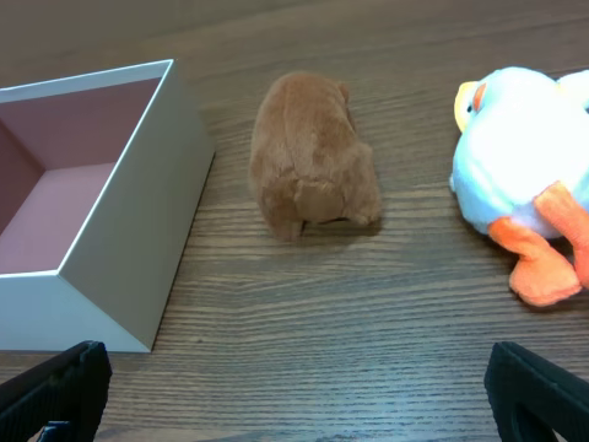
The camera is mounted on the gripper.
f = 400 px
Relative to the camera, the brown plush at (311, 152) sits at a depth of 231 millimeters.
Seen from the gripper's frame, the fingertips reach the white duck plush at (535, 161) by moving 127 millimeters right, 13 millimeters up and 130 millimeters forward.
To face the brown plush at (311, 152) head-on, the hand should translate 10 millimeters right and 10 millimeters up.
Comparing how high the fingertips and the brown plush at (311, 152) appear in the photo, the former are lower.
